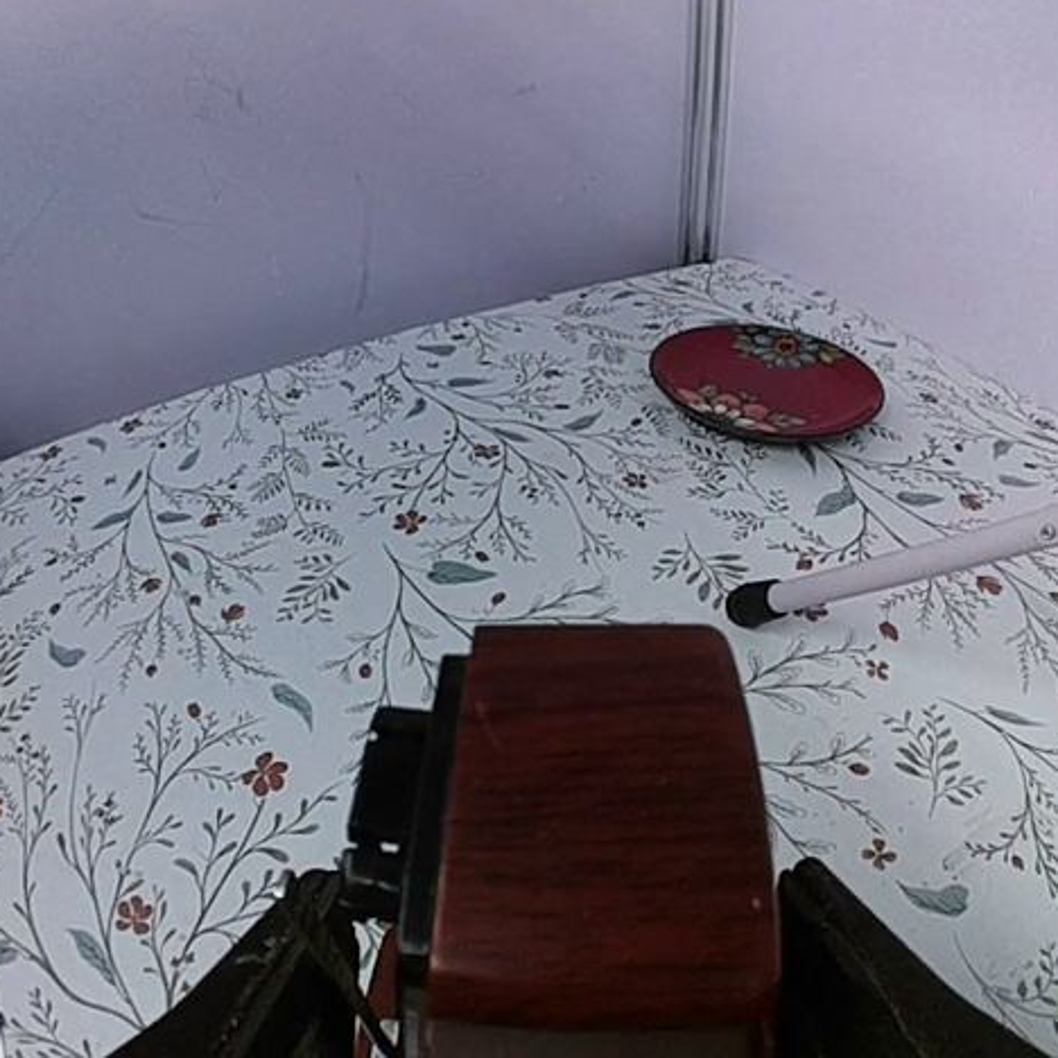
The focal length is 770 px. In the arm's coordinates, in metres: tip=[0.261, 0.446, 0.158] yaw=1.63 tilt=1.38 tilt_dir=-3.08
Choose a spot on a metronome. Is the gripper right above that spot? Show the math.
Metronome: at (604, 833)
Spot straight below the gripper: (560, 905)
Gap right in the picture ≈ 0.004 m
Gap up in the picture ≈ -0.016 m (measured parallel to the ground, though from here the point appears above the landing spot)
Picture right, in the arm's axes = (cos(yaw), sin(yaw)) = (cos(1.63), sin(1.63)) = (-0.059, 0.998)
Picture up, in the arm's axes = (-sin(yaw), cos(yaw)) = (-0.998, -0.059)
Move = gap right · picture right + gap up · picture up = 0.004 · (-0.059, 0.998) + (-0.016) · (-0.998, -0.059) = (0.016, 0.005) m
Goal = tip + move = (0.261, 0.446) + (0.016, 0.005) = (0.277, 0.451) m
Distance to move = √(0.016² + 0.005²) = 0.017 m
Lined up (within 0.02 m)? 0.017 < 0.02, so yes
